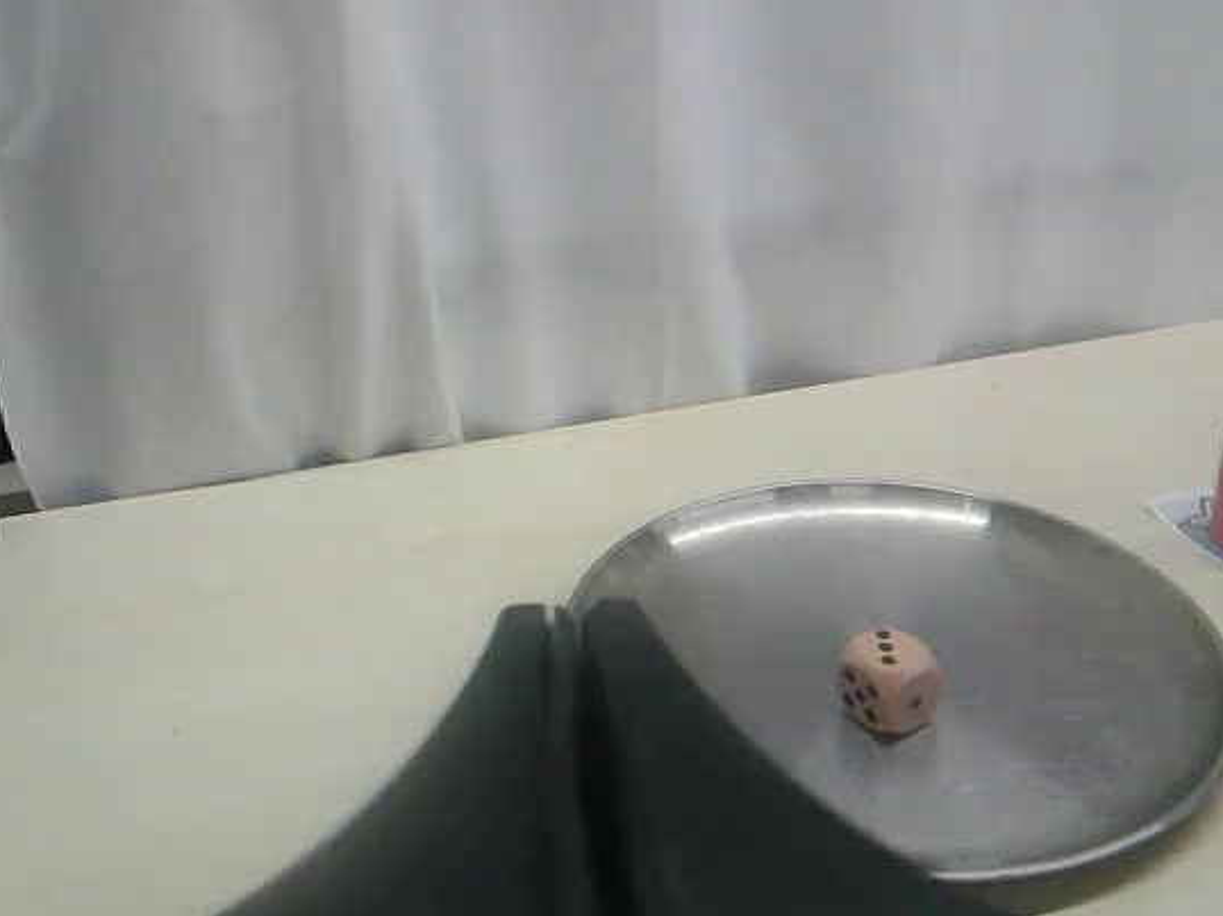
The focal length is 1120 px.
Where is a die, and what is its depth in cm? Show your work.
Location: (892, 678)
Edges: (889, 630), (889, 739)
Span in the image = 739 - 630 = 109 px
Real span ≈ 3.9 cm
Depth = focal length * real span / span in the image = 1120 * 3.9 / 109 = 40.1 cm
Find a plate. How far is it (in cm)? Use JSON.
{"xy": [1074, 621], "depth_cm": 46.2}
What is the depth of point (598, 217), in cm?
66.1
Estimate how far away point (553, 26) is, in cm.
60.8
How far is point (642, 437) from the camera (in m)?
0.685
